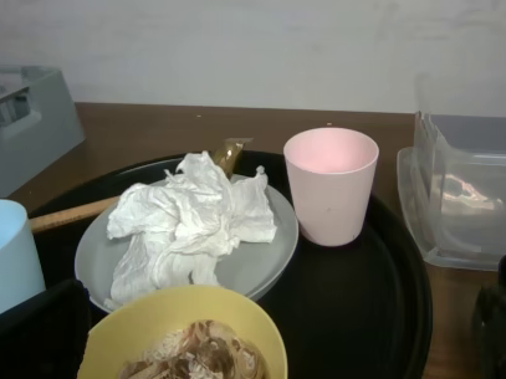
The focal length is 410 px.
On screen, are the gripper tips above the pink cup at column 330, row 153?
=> No.
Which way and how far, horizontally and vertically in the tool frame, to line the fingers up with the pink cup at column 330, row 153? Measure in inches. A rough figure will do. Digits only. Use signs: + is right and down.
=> [2, 3]
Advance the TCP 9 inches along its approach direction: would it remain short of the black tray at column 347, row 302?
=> No.
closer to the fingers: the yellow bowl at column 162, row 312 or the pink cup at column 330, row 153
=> yellow bowl
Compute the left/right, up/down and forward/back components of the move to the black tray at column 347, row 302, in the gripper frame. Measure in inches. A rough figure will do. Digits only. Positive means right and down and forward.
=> [2, 6, 6]
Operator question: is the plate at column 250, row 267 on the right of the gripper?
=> No.
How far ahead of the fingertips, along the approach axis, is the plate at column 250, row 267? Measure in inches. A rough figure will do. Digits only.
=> 8
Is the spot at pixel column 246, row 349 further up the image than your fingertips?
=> No.
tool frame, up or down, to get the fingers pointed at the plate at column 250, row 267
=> down
